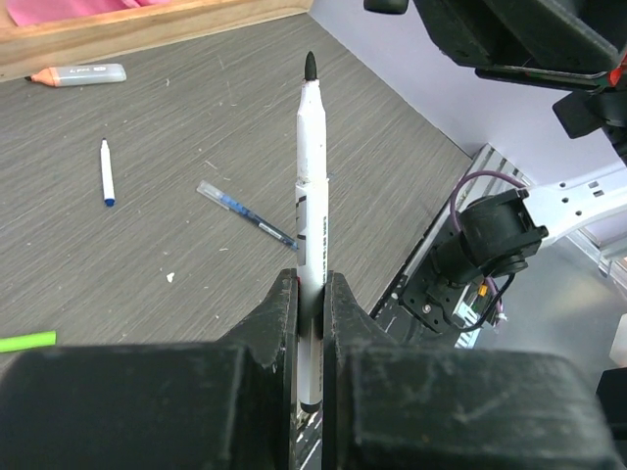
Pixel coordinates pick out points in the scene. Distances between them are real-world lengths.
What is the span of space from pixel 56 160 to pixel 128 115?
10.0cm

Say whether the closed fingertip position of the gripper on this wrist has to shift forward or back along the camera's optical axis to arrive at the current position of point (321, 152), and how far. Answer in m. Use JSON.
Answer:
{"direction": "back", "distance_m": 0.042}

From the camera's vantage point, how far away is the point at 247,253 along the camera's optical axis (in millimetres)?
438

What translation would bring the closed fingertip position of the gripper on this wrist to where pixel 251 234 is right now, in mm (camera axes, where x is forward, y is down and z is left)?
(301, -20, 71)

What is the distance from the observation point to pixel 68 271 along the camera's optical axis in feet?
1.181

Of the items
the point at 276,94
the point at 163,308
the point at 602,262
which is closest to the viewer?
the point at 163,308

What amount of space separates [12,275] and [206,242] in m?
0.177

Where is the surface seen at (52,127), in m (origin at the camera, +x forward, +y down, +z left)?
(0.416, -0.120, 0.287)

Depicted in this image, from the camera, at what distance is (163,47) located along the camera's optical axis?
20.73 inches

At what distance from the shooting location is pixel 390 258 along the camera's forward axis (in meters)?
0.513

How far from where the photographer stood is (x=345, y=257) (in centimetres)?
48.7

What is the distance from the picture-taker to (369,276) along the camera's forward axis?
1.597ft

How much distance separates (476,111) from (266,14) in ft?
1.300

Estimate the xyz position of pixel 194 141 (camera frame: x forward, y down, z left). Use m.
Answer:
(0.479, -0.119, 0.149)

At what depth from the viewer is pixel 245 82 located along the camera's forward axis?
557 millimetres

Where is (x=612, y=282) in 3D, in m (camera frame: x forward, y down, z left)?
(0.672, 0.081, -0.531)

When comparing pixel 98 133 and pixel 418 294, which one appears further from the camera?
pixel 418 294

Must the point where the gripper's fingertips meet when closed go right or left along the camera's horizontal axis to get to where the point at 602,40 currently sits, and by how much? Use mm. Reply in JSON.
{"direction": "right", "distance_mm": 83}

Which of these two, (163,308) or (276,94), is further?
(276,94)

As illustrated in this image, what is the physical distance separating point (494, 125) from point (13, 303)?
72.6 cm

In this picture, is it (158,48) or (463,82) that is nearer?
(158,48)

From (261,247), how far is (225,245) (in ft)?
0.134

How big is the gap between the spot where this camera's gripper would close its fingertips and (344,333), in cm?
6.4

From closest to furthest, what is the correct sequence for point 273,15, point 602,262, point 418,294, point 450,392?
point 450,392
point 418,294
point 273,15
point 602,262

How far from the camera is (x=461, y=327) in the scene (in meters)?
0.496

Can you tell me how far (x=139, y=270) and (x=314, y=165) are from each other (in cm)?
33.2

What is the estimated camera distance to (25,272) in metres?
0.346
